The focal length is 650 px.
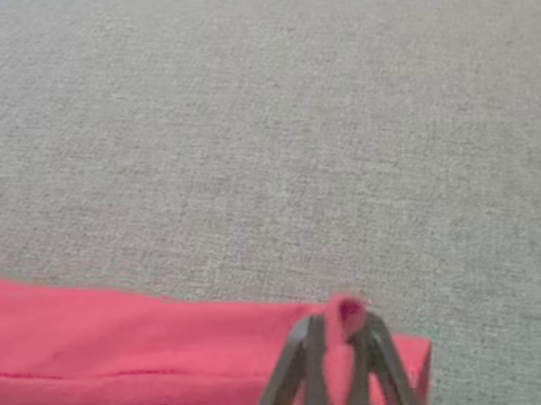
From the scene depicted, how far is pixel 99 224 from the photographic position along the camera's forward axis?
0.722 ft

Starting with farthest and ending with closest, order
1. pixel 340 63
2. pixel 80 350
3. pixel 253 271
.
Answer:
pixel 340 63
pixel 253 271
pixel 80 350

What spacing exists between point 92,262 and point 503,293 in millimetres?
125

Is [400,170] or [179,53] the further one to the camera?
[179,53]

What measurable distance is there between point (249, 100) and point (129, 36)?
0.287 feet

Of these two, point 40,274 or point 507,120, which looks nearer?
point 40,274

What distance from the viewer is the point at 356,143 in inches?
9.20

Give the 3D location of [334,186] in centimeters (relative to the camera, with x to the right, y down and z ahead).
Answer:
(2.2, -0.5, 21.9)

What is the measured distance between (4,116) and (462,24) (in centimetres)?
19.9

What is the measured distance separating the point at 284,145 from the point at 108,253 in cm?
7.2

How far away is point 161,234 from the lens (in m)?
0.212

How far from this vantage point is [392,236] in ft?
0.654

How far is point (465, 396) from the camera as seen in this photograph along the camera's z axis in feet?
0.521

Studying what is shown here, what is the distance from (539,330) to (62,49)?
24.5 cm

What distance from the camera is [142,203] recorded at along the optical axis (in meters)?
0.224

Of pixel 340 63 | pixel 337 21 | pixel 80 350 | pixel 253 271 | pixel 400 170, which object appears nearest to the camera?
pixel 80 350

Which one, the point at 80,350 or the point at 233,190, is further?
the point at 233,190

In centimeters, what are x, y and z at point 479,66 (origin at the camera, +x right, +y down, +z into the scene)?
(8.5, -5.5, 26.6)

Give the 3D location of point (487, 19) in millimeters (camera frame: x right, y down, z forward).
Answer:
(100, -84, 301)

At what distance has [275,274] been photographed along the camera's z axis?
0.639ft

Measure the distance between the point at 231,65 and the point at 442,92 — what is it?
0.297ft

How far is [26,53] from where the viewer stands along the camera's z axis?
1.032ft

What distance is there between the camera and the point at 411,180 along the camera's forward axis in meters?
0.216
